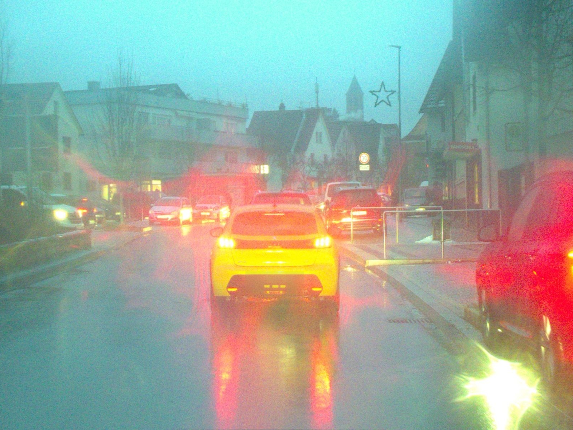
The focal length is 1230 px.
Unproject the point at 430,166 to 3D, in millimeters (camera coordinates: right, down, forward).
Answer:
(8039, -2694, 68489)

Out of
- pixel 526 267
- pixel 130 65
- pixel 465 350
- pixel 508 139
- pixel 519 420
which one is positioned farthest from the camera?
pixel 130 65

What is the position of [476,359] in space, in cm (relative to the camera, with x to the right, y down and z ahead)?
(180, 136, 1167)

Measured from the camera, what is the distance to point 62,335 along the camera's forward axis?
44.6 ft

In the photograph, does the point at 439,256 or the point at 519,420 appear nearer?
the point at 519,420

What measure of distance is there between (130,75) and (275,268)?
40348 millimetres

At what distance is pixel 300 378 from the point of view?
15367 millimetres

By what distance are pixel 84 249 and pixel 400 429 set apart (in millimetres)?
25241

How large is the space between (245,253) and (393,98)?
44.8 meters

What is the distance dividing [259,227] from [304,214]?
69cm

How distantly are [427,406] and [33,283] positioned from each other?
13.8 m

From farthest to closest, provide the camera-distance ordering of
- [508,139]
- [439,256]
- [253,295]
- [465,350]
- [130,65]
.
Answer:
[130,65] > [508,139] > [439,256] > [253,295] > [465,350]

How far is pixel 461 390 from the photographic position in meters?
9.82

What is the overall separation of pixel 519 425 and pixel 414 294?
10.7m

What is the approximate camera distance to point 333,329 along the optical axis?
1543cm

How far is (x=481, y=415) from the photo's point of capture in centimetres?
867

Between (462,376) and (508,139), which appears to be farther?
(508,139)

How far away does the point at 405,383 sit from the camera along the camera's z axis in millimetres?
10007

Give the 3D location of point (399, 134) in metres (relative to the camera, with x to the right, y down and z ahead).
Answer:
(6.30, -4.43, 68.56)

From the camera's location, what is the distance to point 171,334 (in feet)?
45.8

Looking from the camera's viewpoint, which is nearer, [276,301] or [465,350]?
[465,350]

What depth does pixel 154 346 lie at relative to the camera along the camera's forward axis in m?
12.5

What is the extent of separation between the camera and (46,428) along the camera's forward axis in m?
7.98
